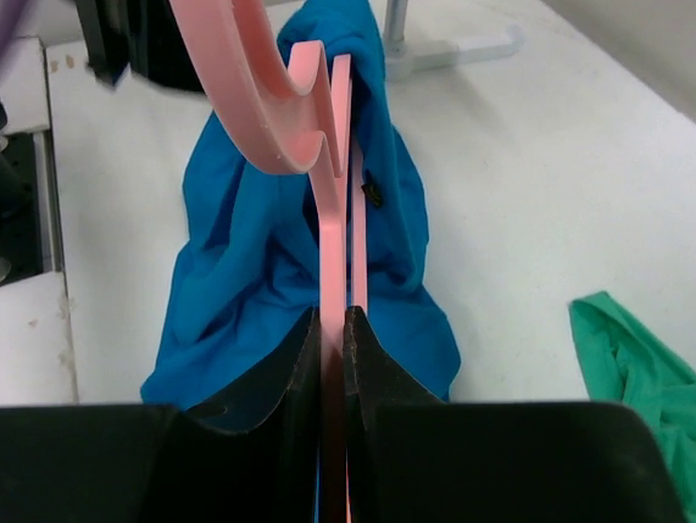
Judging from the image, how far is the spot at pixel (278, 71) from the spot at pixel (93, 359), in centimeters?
roughly 37.4 centimeters
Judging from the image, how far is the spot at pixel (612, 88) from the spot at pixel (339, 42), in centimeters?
roughly 53.9 centimeters
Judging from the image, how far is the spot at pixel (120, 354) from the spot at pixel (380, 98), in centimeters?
roughly 29.9 centimeters
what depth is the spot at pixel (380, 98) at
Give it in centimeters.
Around 20.8 centimeters.
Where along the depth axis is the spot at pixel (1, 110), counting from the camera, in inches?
Somewhere near 15.5 inches.
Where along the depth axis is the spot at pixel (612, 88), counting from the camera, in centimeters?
It's about 59.5 centimeters away.
